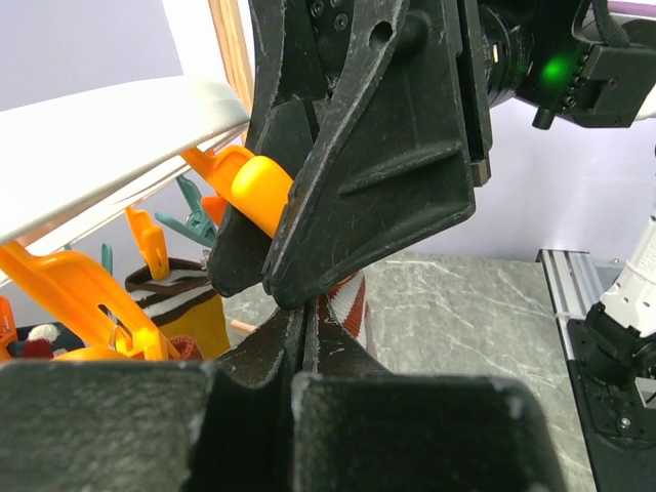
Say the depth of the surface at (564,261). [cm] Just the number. 80.1
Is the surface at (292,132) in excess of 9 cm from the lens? yes
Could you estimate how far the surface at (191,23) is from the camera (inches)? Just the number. 27.8
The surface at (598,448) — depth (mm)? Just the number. 525
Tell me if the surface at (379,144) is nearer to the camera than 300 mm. yes
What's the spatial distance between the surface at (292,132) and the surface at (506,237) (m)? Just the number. 0.790
